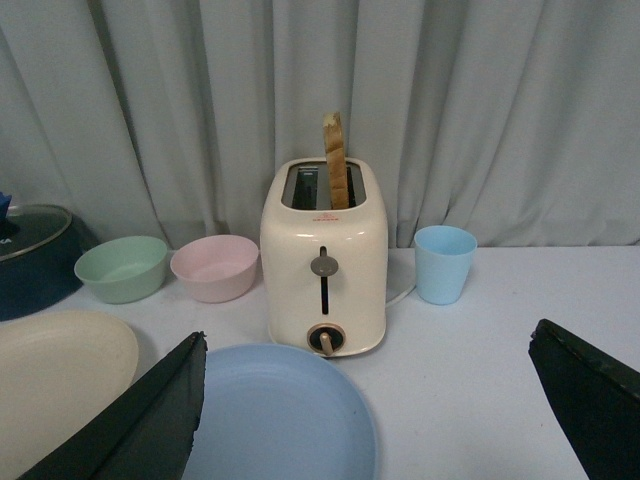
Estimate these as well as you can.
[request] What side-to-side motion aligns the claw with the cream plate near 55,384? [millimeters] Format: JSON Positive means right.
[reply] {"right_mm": -282}
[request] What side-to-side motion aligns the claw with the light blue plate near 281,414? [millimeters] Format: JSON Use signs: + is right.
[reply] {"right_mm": -45}
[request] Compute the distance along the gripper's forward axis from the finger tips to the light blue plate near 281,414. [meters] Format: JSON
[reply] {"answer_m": 0.167}
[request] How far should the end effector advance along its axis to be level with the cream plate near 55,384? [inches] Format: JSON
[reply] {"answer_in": 8.0}
